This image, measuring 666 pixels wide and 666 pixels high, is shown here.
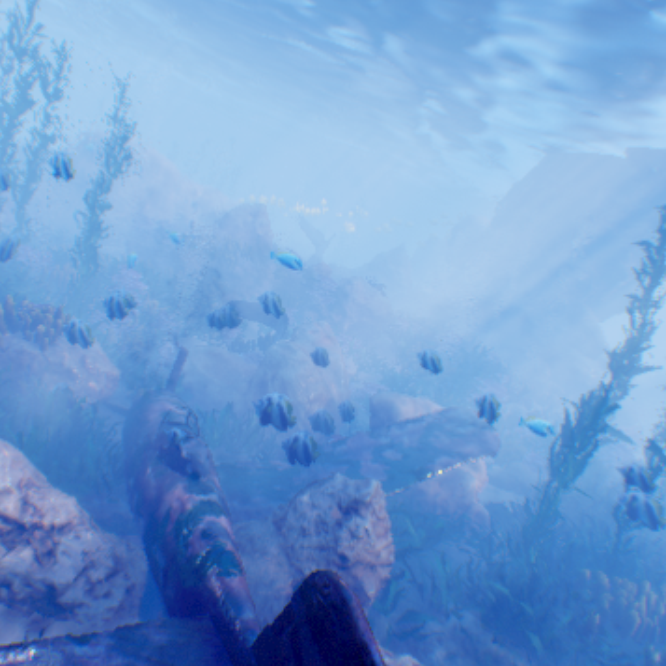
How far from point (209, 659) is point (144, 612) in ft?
13.7

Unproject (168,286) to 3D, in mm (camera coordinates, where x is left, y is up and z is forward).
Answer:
(6457, 1843, 22882)

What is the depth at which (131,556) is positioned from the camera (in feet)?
25.6

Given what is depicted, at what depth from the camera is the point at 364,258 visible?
231 feet

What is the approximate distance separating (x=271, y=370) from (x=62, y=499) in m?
8.24

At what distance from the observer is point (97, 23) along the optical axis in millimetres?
43845

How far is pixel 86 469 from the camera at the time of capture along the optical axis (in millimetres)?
10099

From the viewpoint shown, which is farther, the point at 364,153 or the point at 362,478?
the point at 364,153

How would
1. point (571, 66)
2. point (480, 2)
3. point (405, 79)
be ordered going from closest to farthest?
point (480, 2) < point (571, 66) < point (405, 79)

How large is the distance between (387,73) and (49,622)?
2826 cm

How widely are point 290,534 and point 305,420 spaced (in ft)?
21.7

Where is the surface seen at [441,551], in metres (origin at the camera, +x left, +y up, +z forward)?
(-1.94, -3.97, 11.18)

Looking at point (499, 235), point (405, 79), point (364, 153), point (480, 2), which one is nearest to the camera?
point (480, 2)

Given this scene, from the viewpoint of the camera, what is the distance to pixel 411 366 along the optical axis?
928 inches

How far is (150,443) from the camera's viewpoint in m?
9.16

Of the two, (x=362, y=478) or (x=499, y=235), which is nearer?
(x=362, y=478)

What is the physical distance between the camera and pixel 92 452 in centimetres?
978

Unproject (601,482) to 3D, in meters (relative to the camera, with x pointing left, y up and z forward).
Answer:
(-8.93, -4.96, 20.75)

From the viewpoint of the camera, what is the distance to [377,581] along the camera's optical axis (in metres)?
8.75

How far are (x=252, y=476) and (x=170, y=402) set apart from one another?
2.08 m

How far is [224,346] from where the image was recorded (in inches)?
831

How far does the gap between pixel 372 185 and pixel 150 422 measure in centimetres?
6336

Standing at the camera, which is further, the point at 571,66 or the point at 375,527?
the point at 571,66
